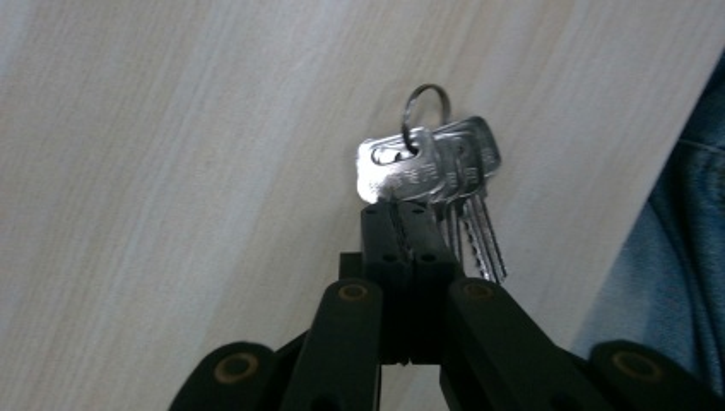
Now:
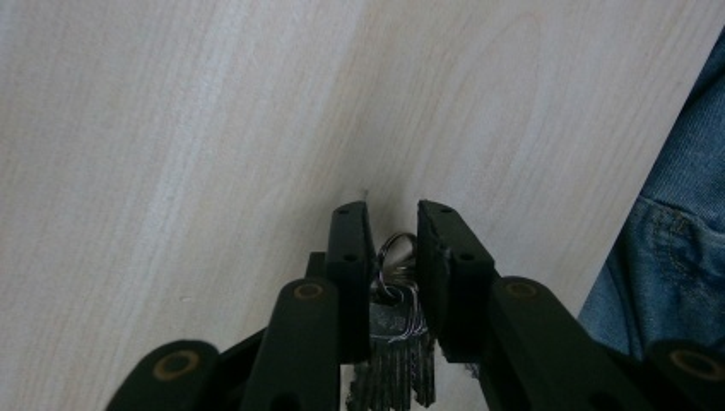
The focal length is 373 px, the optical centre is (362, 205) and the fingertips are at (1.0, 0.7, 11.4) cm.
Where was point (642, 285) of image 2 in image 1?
[705, 240]
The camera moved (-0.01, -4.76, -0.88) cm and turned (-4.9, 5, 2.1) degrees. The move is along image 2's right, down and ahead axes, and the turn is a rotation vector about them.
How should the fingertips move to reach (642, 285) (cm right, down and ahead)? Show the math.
Match in image 1: (705, 240)
Lens distortion: small
Corrected for the turn = (705, 240) rotated by (4.9, -5, -2.1) degrees = (649, 196)
Parallax in y = 196 - 285 = -89 px
Pixels from centre = 196 - 205 = -9 px
Depth = (focal length · move down - pixels from centre · move ahead) / parallax = (373 · (-4.76) - (-9) · (-0.88)) / (-89) = (-1775.48 - 7.92) / (-89) = -1783.4 / (-89) = 20.0 cm
Right of the camera ≈ 15.2 cm
Down from the camera ≈ 4.3 cm
Offset = (right, down, depth) - fingertips = (15.2, 4.3, 20.0) - (1.0, 0.7, 11.4) = (14.2, 3.6, 8.6) cm
Would closing now pinch that exact spot? no
